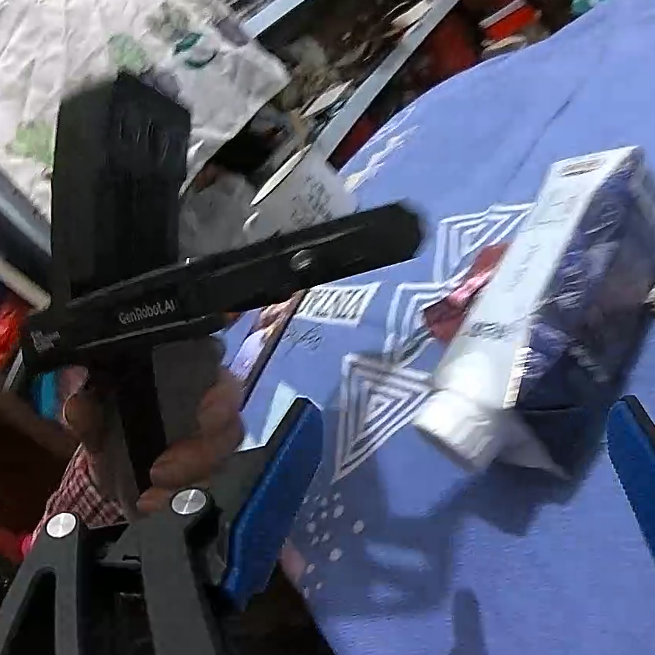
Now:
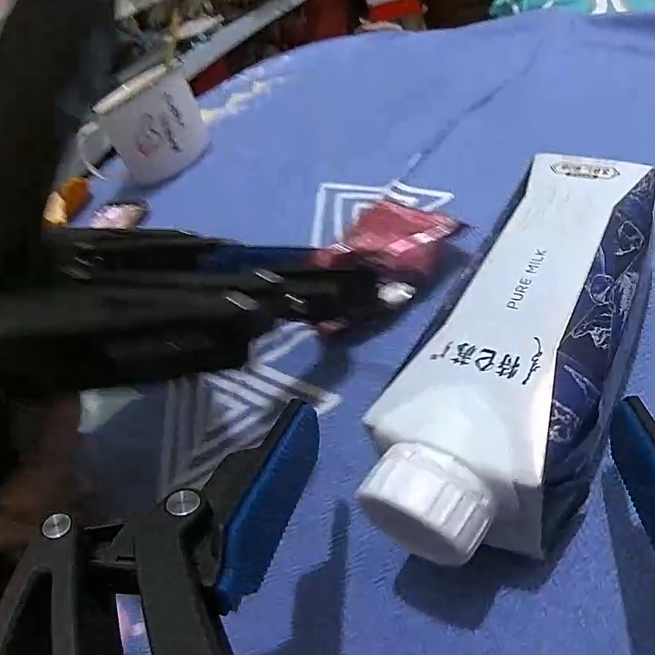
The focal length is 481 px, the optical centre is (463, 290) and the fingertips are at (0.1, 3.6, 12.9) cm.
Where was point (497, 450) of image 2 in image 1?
[492, 388]
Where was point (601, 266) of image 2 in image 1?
[575, 245]
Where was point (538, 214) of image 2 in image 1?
[538, 216]
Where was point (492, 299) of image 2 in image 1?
[499, 288]
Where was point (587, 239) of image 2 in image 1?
[566, 227]
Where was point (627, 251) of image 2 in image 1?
[601, 227]
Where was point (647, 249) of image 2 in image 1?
[637, 219]
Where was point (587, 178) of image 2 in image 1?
[581, 174]
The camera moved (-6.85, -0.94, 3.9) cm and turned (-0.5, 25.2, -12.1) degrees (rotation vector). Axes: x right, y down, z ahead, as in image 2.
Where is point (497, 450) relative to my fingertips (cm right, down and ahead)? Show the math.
In image 1: (492, 388)
Lens distortion: small
With the camera's turn undone = (492, 388) rotated by (0.5, -25.2, 12.1) degrees = (249, 372)
Parallax in x = 249 - 497 = -248 px
Pixels from centre = 249 - 463 = -214 px
Depth = (focal length * move right - pixels from centre * move ahead) / parallax = (481 * (-6.85) - (-214) * 3.9) / (-248) = (-3294.85 - (-834.6)) / (-248) = -2460.25 / (-248) = 9.9 cm
Right of the camera = (x - centre x) * depth / focal length = (497 - 463) * 9.9 / 481 = 0.7 cm
Down from the camera = (y - centre y) * depth / focal length = (450 - 290) * 9.9 / 481 = 3.3 cm
From the fingertips = (right, down, depth) - fingertips = (0.7, 3.3, 9.9) - (0.1, 3.6, 12.9) = (0.6, -0.3, -3.0) cm
If I closed now, would that point be between the fingertips? maybe
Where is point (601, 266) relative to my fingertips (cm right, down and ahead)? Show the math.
In image 1: (575, 245)
Lens distortion: small
With the camera's turn undone = (575, 245) rotated by (0.5, -25.2, 12.1) degrees = (369, 243)
Parallax in x = 369 - 601 = -232 px
Pixels from centre = 369 - 463 = -94 px
Depth = (focal length * move right - pixels from centre * move ahead) / parallax = (481 * (-6.85) - (-94) * 3.9) / (-232) = (-3294.85 - (-366.6)) / (-232) = -2928.25 / (-232) = 12.6 cm
Right of the camera = (x - centre x) * depth / focal length = (601 - 463) * 12.6 / 481 = 3.6 cm
Down from the camera = (y - centre y) * depth / focal length = (266 - 290) * 12.6 / 481 = -0.6 cm
From the fingertips = (right, down, depth) - fingertips = (3.6, -0.6, 12.6) - (0.1, 3.6, 12.9) = (3.5, -4.2, -0.3) cm
If I closed now, would that point be between the fingertips? no
